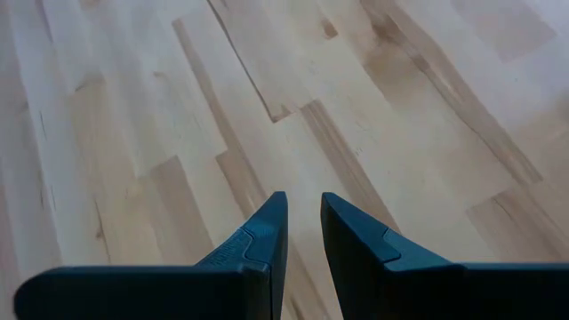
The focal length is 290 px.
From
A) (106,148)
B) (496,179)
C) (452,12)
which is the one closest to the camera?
(496,179)

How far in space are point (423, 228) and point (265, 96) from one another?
0.161 meters

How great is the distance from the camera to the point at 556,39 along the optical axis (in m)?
0.214

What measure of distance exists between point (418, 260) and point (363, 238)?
0.045 feet

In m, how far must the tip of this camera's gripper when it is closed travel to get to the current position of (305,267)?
0.120

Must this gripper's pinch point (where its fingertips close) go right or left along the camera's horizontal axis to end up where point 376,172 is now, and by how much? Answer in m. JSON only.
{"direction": "right", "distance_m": 0.059}

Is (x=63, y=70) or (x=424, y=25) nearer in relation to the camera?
(x=424, y=25)

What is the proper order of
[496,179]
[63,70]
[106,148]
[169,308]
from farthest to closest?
[63,70], [106,148], [496,179], [169,308]

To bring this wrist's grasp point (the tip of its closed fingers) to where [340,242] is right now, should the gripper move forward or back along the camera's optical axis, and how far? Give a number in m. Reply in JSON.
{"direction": "back", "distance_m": 0.025}

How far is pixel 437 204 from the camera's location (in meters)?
0.204

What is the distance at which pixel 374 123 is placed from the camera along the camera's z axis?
0.227 m

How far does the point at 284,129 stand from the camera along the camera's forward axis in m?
0.241

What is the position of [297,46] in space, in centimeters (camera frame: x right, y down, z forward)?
(1.2, -10.0, 25.7)

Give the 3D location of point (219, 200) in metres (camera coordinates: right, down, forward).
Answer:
(-0.053, 0.033, 0.238)

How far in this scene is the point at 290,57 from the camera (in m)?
0.256

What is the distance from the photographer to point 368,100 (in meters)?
0.233

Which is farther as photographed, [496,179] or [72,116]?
[72,116]

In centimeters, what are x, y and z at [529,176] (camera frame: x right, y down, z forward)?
(16.7, 1.2, 19.7)

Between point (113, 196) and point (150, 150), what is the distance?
0.173 feet

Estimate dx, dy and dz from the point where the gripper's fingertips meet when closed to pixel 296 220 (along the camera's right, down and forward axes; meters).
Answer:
(-0.001, 0.028, 0.113)

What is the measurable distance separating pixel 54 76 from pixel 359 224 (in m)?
0.368

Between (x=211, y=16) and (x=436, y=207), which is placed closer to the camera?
(x=436, y=207)

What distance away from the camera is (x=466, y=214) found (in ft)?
0.653

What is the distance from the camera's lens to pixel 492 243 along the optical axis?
0.192 m

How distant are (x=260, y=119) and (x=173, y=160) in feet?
0.279

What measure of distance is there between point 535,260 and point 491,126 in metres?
0.092

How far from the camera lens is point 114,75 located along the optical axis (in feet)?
0.962
